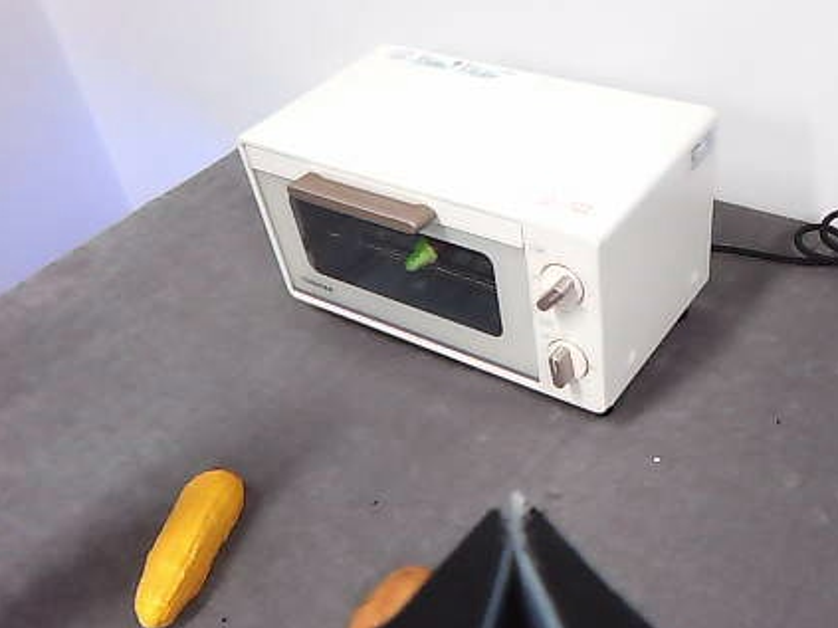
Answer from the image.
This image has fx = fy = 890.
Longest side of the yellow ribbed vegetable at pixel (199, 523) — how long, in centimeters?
13 centimeters

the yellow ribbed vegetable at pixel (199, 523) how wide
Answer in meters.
0.04 meters

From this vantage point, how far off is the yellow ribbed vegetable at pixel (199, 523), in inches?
26 inches

